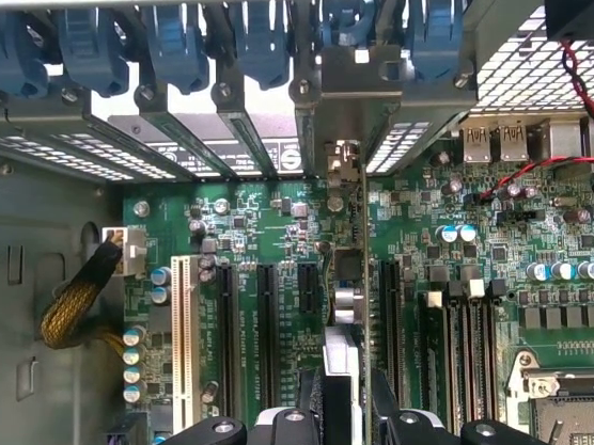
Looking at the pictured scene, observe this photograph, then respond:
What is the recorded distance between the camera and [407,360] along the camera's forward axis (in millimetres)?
211

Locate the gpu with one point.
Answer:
[339, 374]

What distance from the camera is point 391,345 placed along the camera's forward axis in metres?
0.208

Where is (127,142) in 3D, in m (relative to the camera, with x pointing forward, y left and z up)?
(0.141, 0.056, 0.027)

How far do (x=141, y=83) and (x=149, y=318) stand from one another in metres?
0.139

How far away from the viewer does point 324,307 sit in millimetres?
215

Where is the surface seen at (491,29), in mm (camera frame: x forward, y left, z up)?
(107, -50, 50)

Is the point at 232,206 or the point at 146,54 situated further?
the point at 232,206

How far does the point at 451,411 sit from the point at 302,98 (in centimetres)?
17.4

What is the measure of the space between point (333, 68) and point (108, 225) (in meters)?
0.162

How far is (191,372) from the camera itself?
20.3cm

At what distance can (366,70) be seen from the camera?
106 millimetres

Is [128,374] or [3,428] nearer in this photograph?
[3,428]

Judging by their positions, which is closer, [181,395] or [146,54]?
[146,54]

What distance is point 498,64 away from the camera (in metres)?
0.133

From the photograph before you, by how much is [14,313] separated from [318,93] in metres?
0.134

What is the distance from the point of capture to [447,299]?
0.197 m

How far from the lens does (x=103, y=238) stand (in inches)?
7.69
